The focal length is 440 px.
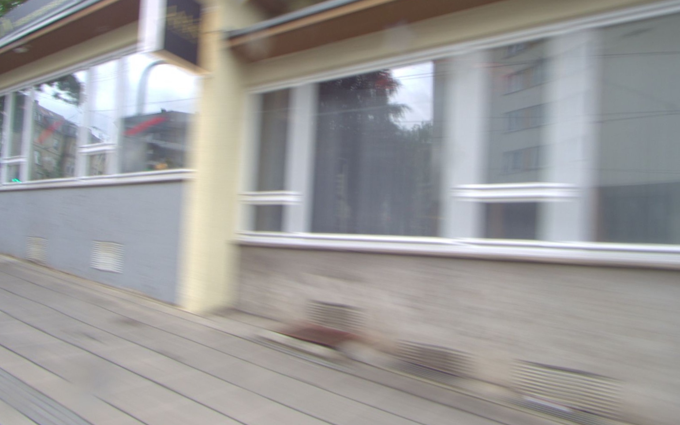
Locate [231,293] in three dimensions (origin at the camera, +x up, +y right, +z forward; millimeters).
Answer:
(-1198, -1671, 6617)

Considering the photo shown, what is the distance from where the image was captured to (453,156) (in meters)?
5.44

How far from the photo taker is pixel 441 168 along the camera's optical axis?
218 inches

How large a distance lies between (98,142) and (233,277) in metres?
4.57

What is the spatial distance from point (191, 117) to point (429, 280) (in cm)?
491

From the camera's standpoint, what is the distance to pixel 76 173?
9.22 metres

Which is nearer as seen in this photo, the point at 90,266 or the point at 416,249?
the point at 416,249

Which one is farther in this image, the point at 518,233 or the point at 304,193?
the point at 304,193

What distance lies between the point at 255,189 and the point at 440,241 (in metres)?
3.15

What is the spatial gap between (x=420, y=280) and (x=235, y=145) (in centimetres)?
350

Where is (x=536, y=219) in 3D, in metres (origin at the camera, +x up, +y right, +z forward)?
(-0.08, 2.17, 4.81)

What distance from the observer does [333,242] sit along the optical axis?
231 inches

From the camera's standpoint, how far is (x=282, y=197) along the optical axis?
22.5 feet

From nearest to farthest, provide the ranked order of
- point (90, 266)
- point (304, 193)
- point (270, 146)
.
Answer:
point (304, 193)
point (270, 146)
point (90, 266)

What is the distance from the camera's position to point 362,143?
242 inches

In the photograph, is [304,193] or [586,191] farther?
[304,193]

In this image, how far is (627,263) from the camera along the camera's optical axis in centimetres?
407

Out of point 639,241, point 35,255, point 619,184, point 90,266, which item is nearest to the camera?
point 639,241

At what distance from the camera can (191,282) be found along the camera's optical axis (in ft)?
20.4

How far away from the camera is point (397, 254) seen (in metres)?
5.36

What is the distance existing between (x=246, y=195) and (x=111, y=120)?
3835 mm

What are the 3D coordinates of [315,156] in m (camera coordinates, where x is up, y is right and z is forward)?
(0.80, -0.37, 6.57)

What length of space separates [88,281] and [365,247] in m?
5.37
